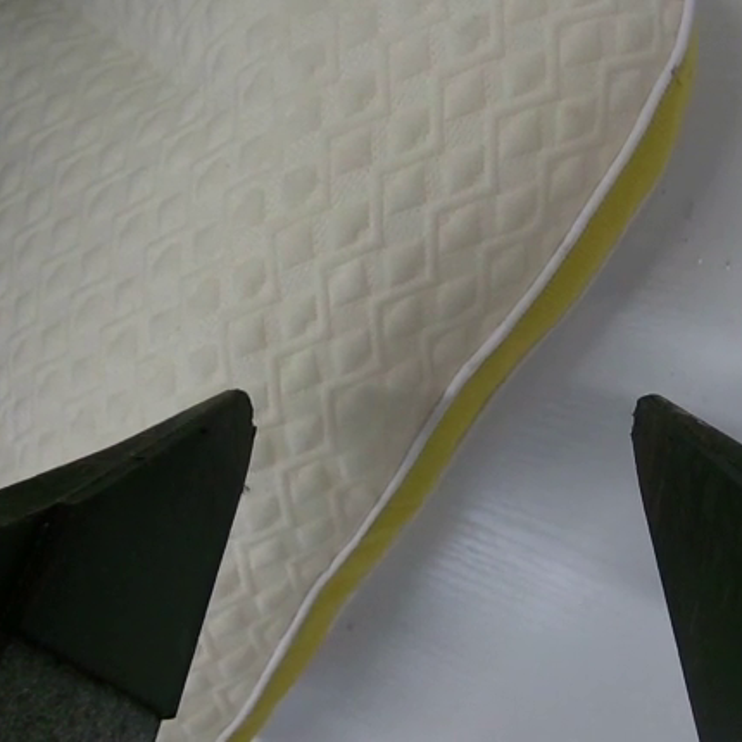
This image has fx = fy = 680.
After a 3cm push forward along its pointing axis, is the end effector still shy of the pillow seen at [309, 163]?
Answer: yep
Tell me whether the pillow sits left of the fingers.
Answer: yep
